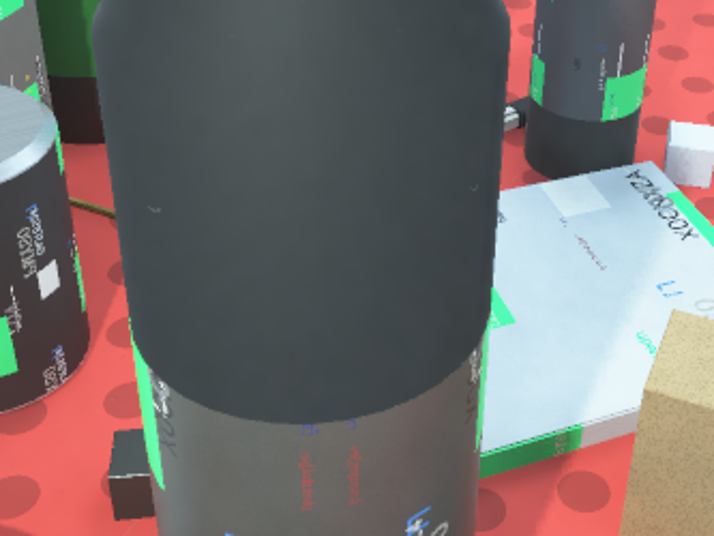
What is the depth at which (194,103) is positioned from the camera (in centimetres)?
22.7

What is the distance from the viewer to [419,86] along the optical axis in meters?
0.228

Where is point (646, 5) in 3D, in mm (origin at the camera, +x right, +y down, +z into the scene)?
(138, -125, 552)

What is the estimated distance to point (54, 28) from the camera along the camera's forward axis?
60.2 cm

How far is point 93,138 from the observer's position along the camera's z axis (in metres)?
0.641

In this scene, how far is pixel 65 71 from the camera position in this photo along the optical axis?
0.617 m

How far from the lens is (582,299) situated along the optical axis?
521 mm

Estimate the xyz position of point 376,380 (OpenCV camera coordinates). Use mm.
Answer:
(5, 24, 268)

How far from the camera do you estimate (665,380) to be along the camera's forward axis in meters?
0.392

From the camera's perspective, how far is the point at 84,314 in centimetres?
50.9

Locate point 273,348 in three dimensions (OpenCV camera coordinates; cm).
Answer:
(-1.7, 1.6, 25.9)

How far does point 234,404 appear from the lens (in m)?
0.272
